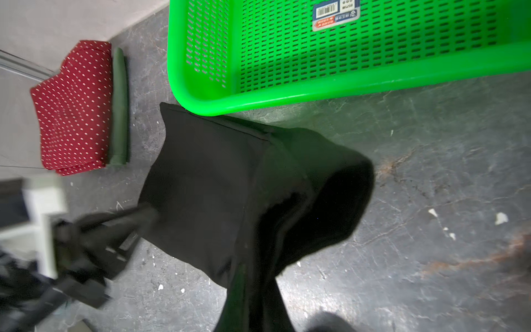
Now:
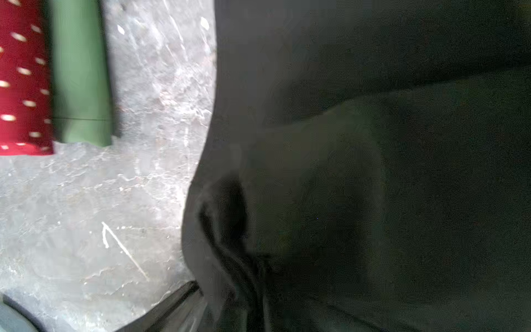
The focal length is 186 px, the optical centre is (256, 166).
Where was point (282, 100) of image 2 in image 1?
[176, 142]
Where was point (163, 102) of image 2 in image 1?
[144, 147]
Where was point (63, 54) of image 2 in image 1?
[114, 134]
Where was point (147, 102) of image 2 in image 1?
[139, 147]
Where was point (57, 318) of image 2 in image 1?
hidden
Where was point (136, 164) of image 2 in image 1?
[133, 172]
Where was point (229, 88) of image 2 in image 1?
[163, 140]
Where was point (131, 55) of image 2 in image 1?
[136, 132]
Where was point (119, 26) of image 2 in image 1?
[133, 124]
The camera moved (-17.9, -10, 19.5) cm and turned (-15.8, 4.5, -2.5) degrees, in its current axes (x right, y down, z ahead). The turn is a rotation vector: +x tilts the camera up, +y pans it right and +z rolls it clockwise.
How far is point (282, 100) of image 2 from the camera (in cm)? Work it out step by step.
Match in image 1: (176, 142)
Lens distortion: small
Without the rotation = (176, 142) rotated by (15.8, -4.5, 2.5) degrees = (153, 80)
Shift in x = 153 - 282 = -129 px
Pixels from centre = 153 - 256 = -103 px
Depth = (focal length * move right - pixels from centre * move ahead) / shift = (186 * (-17.9) - (-103) * 19.5) / (-129) = (-3329.4 - (-2008.5)) / (-129) = -1320.9 / (-129) = 10.2 cm
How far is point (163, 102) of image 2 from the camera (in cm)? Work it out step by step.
Match in image 1: (144, 147)
Lens distortion: small
Without the rotation = (144, 147) rotated by (15.8, -4.5, 2.5) degrees = (116, 83)
Shift in x = 116 - 163 = -47 px
Pixels from centre = 116 - 256 = -140 px
Depth = (focal length * move right - pixels from centre * move ahead) / shift = (186 * (-17.9) - (-140) * 19.5) / (-47) = (-3329.4 - (-2730)) / (-47) = -599.4 / (-47) = 12.8 cm
